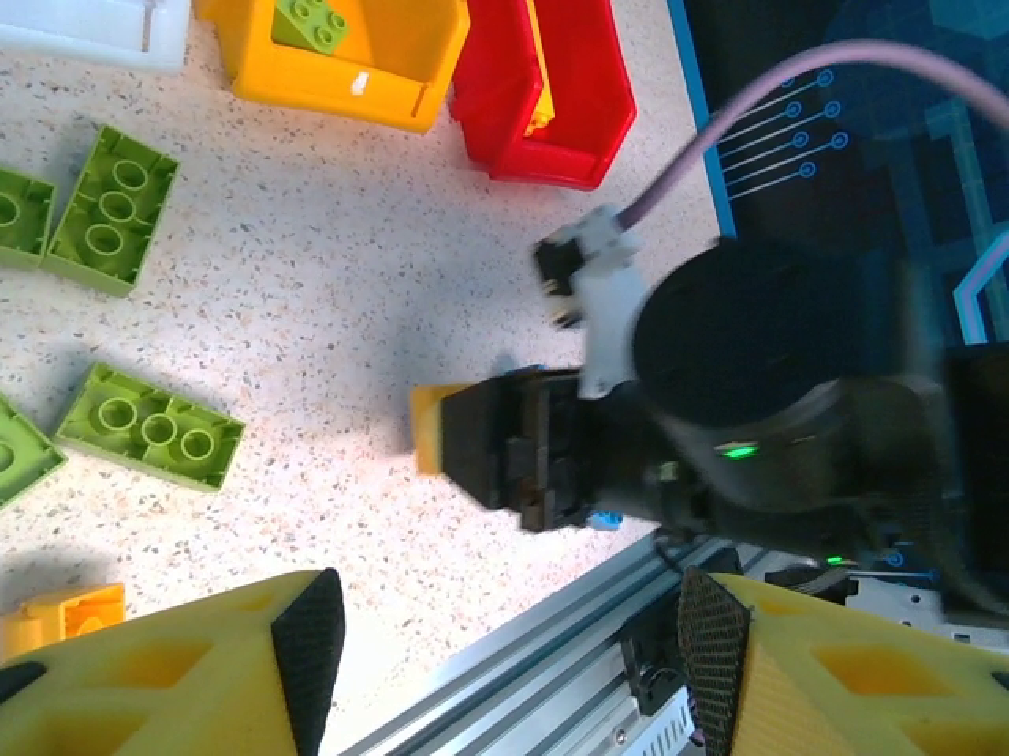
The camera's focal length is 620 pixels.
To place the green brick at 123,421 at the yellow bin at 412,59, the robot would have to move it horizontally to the right in the image.
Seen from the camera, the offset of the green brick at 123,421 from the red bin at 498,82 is 0.15 m left, 0.21 m down and 0.15 m back.
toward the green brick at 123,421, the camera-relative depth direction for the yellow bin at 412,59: closer
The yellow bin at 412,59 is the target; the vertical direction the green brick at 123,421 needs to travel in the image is up.
